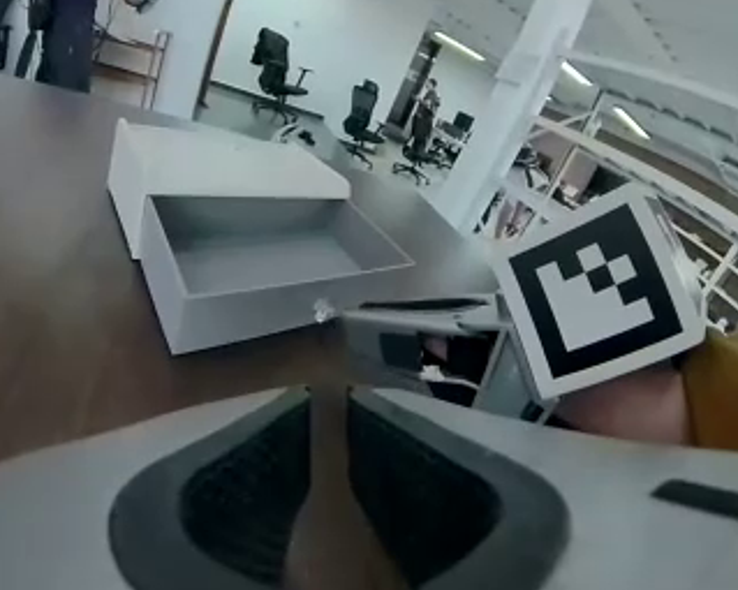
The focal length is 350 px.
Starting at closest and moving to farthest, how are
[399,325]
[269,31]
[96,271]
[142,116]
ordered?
[399,325] < [96,271] < [142,116] < [269,31]

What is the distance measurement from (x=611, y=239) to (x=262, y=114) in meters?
4.73

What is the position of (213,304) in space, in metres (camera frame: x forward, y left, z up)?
(0.214, 0.100, -0.009)

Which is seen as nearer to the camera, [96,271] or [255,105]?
[96,271]

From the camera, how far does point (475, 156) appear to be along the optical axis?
7.223 feet

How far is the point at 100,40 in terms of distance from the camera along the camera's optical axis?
4.700 feet

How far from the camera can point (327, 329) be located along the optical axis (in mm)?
326

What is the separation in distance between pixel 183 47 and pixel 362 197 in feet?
7.44

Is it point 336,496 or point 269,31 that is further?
point 269,31

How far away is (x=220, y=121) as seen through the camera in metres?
3.09

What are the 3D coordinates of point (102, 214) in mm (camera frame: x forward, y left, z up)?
(290, 273, 73)

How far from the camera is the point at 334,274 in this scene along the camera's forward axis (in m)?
0.39

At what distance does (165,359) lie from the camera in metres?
0.22

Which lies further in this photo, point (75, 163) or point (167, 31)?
point (167, 31)

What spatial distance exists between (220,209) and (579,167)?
7922mm

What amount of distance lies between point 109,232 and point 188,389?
18.9cm

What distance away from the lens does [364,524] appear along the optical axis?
0.20 m

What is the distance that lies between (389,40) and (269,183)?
18.520 feet

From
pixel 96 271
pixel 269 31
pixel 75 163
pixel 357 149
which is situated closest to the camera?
pixel 96 271

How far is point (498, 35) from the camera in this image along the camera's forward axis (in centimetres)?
461.4

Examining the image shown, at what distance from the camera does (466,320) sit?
172 millimetres

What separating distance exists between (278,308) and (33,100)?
2.055 ft

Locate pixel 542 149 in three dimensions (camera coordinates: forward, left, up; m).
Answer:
(5.672, -3.207, 2.498)
